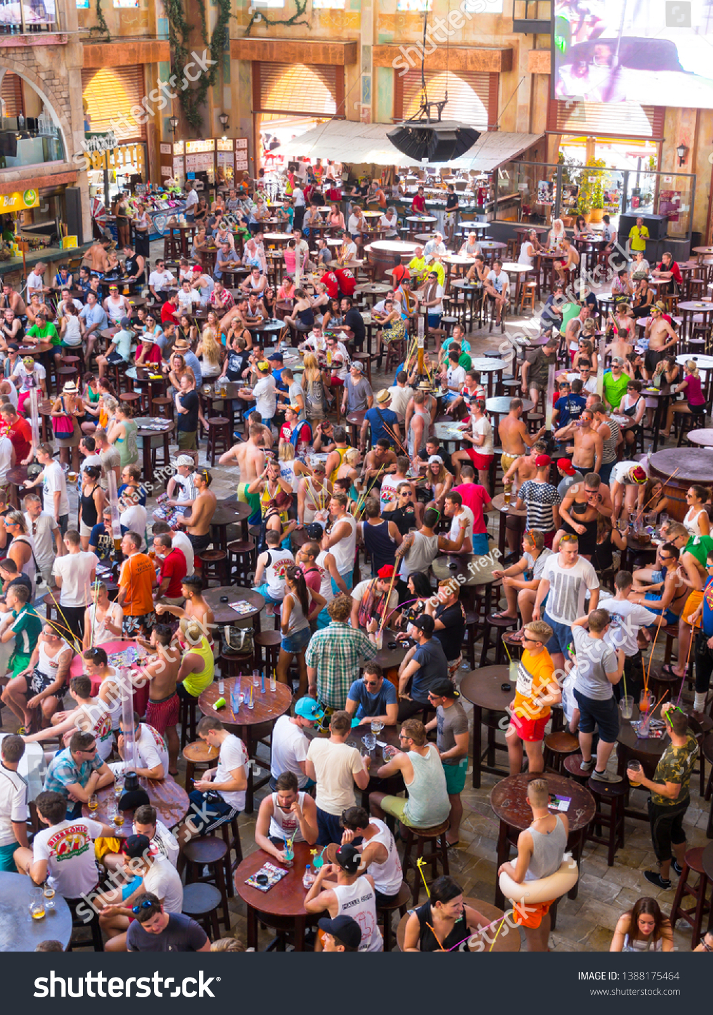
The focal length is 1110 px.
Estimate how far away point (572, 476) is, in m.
9.281
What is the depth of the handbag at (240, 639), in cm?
742.2
